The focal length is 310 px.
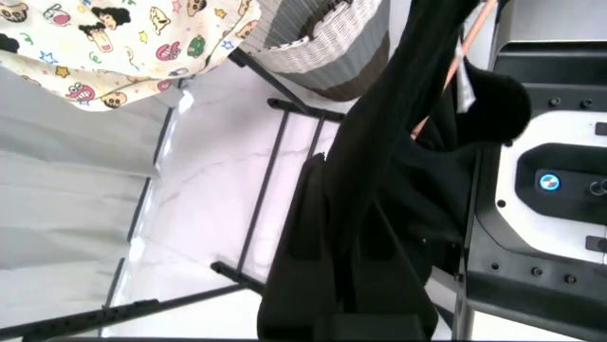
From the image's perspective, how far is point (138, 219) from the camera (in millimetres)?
1492

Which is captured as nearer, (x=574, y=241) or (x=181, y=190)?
(x=574, y=241)

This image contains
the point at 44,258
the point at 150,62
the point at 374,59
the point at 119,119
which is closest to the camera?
the point at 150,62

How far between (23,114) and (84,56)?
75.6 centimetres

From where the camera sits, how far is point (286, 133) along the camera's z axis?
126.2 centimetres

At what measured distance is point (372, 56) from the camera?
3.307 feet

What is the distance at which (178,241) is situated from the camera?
1380 mm

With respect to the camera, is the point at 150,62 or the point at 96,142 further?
the point at 96,142

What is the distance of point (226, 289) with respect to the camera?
3.373 feet

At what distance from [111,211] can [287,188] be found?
33.93 inches

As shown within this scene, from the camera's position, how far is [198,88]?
1.517 m

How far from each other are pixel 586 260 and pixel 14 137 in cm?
148.4

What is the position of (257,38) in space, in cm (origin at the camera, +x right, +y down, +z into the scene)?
(-14.8, -44.8, 99.3)

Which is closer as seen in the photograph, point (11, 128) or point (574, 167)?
point (574, 167)

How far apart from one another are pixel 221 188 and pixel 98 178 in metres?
0.547

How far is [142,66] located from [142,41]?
1.99 inches

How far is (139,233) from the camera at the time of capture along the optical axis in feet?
4.862

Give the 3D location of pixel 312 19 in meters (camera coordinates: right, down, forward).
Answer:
(0.037, -0.578, 1.124)

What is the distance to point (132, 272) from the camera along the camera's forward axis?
1.454 meters

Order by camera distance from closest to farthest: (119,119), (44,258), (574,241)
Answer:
(574,241)
(44,258)
(119,119)

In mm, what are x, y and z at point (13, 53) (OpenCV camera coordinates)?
(-509, -215, 527)

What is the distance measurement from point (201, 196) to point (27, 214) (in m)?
0.635

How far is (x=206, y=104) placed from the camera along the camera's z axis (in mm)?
1478
